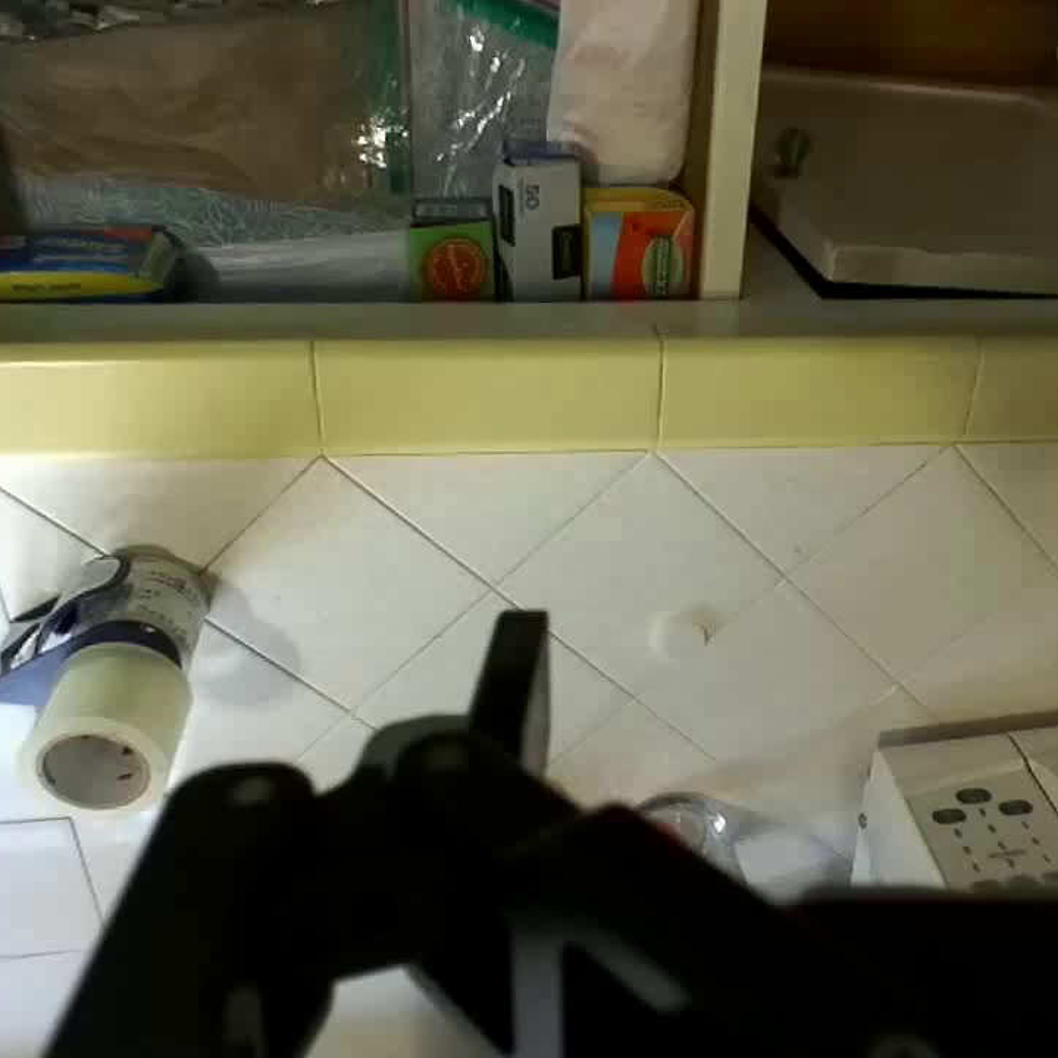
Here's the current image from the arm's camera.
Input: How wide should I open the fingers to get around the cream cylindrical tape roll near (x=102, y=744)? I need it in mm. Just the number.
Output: 57
